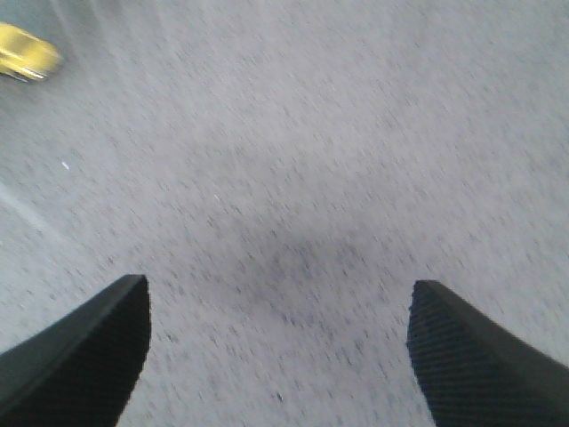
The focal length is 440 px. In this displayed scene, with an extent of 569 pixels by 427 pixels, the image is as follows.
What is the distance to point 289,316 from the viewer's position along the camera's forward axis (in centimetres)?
31.5

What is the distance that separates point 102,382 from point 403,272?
27.0 cm

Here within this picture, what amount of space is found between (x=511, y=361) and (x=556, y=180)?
1.116 ft

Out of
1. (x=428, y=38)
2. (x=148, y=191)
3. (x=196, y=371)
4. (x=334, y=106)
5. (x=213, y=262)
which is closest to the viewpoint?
(x=196, y=371)

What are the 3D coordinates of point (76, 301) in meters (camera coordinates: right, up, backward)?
(-0.154, -0.073, -0.331)

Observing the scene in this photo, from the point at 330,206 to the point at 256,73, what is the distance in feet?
0.549

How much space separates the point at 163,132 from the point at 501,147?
0.300 m

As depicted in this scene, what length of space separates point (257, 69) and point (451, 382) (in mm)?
390

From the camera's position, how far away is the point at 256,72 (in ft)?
1.437

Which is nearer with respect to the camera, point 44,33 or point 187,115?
point 187,115

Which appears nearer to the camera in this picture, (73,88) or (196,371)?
(196,371)

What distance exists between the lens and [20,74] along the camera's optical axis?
1.426 feet

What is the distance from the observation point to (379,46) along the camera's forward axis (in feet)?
1.468

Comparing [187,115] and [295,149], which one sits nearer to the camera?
[295,149]

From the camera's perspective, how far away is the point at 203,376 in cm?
29.8

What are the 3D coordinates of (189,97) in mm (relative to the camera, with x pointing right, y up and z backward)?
(-89, 102, -425)

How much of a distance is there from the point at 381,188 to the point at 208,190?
5.74 inches

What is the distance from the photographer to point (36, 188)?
0.376 meters

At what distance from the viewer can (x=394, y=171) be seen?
372 millimetres

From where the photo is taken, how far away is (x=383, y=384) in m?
0.290

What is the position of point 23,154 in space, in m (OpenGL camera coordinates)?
(-0.229, 0.043, -0.392)

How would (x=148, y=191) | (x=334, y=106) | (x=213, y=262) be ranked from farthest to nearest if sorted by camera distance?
(x=334, y=106)
(x=148, y=191)
(x=213, y=262)

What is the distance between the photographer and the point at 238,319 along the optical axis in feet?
1.037
